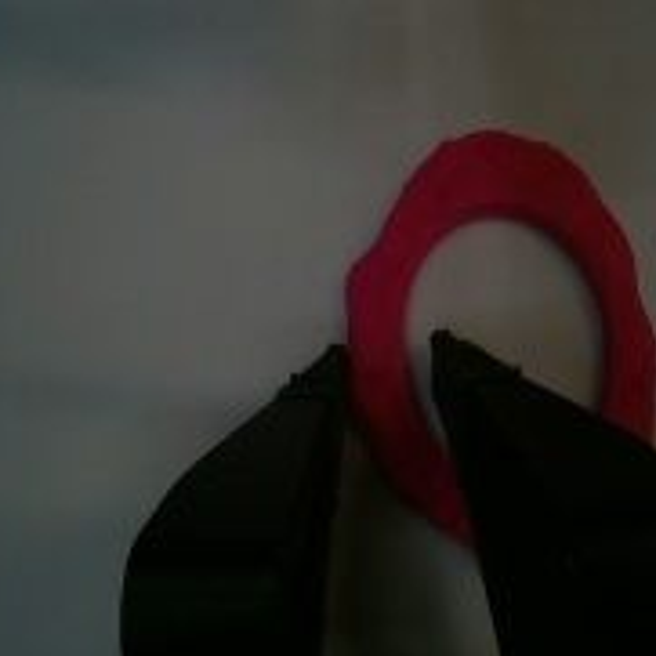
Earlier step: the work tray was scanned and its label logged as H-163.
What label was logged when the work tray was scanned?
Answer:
H-163
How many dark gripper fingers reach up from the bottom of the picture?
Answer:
There are two dark gripper fingers.
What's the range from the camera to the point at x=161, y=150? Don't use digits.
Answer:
Fifteen centimetres.
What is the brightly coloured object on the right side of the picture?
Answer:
It is a red ring with a slightly uneven outer edge.
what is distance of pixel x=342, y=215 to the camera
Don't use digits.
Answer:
Fifteen centimetres.
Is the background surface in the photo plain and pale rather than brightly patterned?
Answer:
Yes, plain and pale.
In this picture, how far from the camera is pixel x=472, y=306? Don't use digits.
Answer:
Fourteen centimetres.
